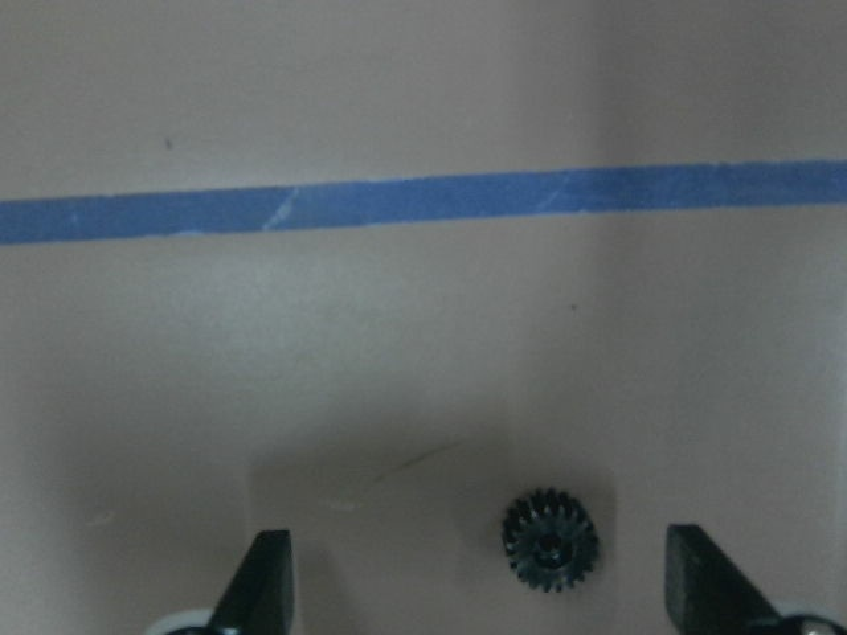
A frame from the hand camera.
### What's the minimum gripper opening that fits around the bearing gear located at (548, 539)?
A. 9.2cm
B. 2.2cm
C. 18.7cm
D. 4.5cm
B. 2.2cm

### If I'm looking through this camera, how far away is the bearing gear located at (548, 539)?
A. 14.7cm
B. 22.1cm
A. 14.7cm

